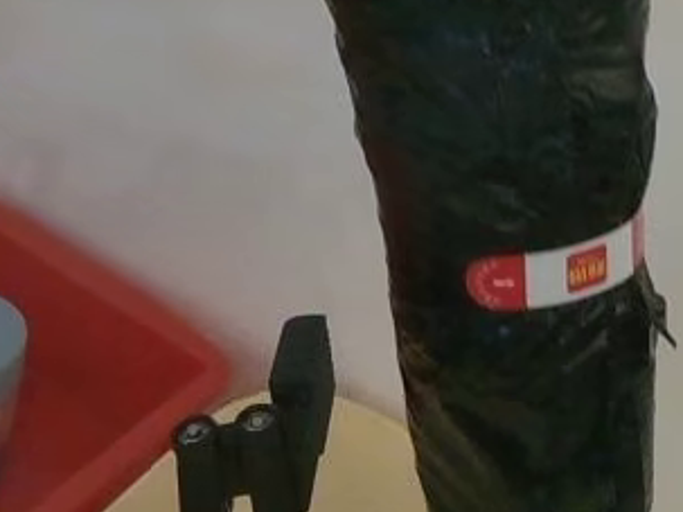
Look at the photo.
[request] How far away from the viewer does the black crinkled plastic garbage-bag roll at x=510, y=145 sit (meters)?
[reply] 0.122 m
[request] Which of pixel x=591, y=226 or pixel x=280, y=98 is the shorter distance from the camera?
[reply] Pixel x=591, y=226
[request] Farther one, pixel x=246, y=260 or pixel x=589, y=41?
[reply] Pixel x=246, y=260
[request] How far is the black crinkled plastic garbage-bag roll at x=510, y=145 from pixel x=591, y=226 (meters)?
[reply] 0.020 m
[request] is pixel x=645, y=165 more distant from the lens than pixel x=661, y=113
[reply] No
[request] So how far away from us is pixel x=122, y=127 in this picture (meters)?
[reply] 0.412 m
[request] What is the distance between pixel x=122, y=127 and pixel x=280, y=98, measured point to point (meters)?
[reply] 0.088 m
